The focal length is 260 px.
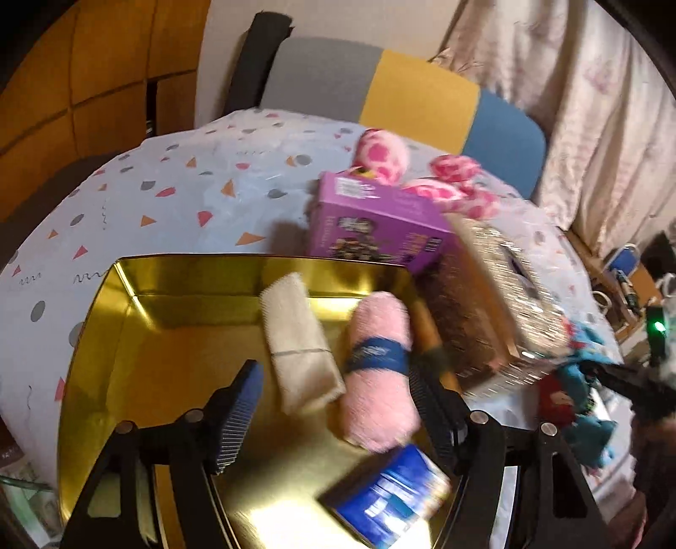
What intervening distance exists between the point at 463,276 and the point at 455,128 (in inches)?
32.35

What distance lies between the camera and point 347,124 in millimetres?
619

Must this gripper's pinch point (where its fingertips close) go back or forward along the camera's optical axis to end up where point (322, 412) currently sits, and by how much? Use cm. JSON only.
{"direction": "forward", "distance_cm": 5.6}

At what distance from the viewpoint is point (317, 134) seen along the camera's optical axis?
1.784 ft

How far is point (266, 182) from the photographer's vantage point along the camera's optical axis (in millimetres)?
369

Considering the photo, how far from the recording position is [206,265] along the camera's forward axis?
200 millimetres

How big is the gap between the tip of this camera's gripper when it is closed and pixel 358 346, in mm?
70

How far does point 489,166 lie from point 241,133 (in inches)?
33.30

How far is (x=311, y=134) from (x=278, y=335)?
1.765 feet

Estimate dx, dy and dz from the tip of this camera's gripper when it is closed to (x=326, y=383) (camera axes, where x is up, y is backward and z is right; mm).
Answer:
(-29, -49, -6)

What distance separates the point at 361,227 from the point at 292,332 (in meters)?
0.099

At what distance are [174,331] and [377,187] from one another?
0.734 ft

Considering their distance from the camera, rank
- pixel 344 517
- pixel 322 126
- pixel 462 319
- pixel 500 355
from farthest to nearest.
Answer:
pixel 322 126 > pixel 462 319 > pixel 500 355 > pixel 344 517

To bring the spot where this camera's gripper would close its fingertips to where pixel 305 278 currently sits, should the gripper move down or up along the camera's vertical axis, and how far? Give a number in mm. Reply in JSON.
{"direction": "up", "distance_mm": 49}

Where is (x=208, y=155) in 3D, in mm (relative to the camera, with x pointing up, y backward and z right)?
(265, -400, -242)

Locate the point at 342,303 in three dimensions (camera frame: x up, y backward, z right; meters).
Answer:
(-0.008, -0.256, 0.007)

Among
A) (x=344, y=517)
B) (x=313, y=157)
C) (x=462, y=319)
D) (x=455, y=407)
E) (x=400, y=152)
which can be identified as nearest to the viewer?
(x=455, y=407)

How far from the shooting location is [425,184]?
31.1 cm

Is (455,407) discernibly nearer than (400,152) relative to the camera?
Yes

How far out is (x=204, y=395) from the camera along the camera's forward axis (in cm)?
17.2

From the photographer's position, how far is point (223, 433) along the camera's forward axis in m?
0.068

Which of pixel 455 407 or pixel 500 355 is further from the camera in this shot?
pixel 500 355

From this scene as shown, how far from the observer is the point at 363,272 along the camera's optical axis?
0.233m

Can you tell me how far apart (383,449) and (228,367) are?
0.136 m

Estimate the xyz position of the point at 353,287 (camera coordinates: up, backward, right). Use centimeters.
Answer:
(0.7, -24.9, 1.7)

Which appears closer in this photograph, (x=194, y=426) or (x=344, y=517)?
(x=194, y=426)

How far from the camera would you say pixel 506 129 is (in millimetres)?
663
